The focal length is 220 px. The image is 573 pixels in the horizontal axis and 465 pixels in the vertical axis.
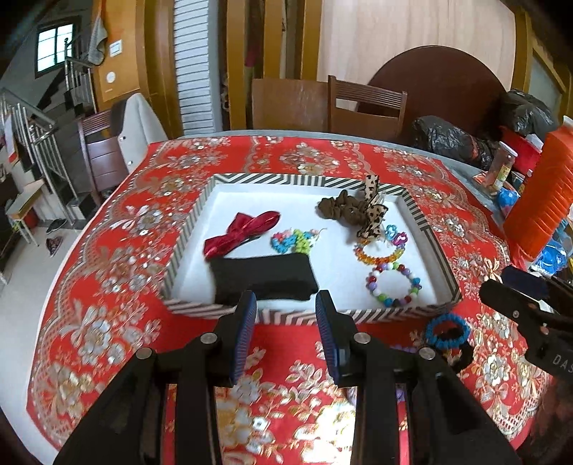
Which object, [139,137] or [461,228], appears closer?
[461,228]

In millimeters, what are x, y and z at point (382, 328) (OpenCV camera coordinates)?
(102, 95, 208)

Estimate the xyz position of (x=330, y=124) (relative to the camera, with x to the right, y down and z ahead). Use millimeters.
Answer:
(192, -510, 861)

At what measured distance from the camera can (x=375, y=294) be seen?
23.1cm

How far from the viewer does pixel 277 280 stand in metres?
0.211

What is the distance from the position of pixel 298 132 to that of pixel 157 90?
840 millimetres

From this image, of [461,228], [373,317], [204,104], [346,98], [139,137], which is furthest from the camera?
[204,104]

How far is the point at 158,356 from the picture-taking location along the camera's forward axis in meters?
0.066

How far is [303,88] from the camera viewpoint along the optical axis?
2.695ft

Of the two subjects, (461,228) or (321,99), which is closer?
(461,228)

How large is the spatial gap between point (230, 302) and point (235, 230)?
0.097 metres

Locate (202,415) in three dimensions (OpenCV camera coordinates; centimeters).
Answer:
(-2.3, 4.7, 4.2)

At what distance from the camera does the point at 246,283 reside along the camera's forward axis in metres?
0.206

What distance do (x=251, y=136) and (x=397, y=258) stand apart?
453 mm

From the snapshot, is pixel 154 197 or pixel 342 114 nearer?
pixel 154 197

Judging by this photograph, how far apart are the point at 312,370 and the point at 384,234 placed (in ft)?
0.716

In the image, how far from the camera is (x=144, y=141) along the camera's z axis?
2.339 feet

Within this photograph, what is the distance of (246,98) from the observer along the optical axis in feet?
3.011

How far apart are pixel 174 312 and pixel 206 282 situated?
5.3cm

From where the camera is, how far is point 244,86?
2.829ft

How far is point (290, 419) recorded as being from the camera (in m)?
0.145

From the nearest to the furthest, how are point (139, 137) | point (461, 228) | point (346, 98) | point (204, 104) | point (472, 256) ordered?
point (472, 256) → point (461, 228) → point (139, 137) → point (346, 98) → point (204, 104)

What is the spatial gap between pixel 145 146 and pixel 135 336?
2.795ft
